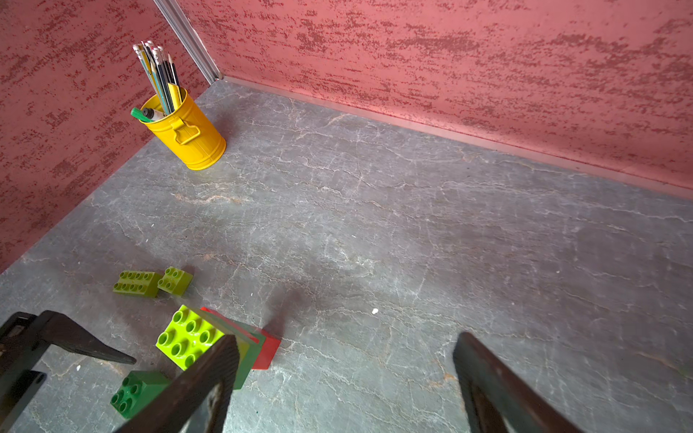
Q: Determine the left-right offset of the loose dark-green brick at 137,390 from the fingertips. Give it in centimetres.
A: Left 22.7 cm
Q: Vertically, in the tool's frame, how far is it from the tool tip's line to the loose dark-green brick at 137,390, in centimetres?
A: Down 19.5 cm
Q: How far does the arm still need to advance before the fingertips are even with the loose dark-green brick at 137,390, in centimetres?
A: 9.3 cm
